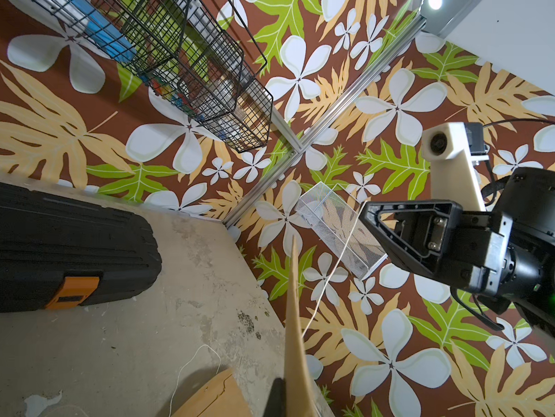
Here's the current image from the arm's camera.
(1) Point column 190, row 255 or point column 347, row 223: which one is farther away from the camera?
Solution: Point column 347, row 223 is farther.
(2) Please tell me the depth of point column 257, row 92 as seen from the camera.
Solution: The camera is 505 mm from point column 257, row 92.
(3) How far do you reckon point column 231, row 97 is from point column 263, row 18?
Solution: It's about 152 mm.
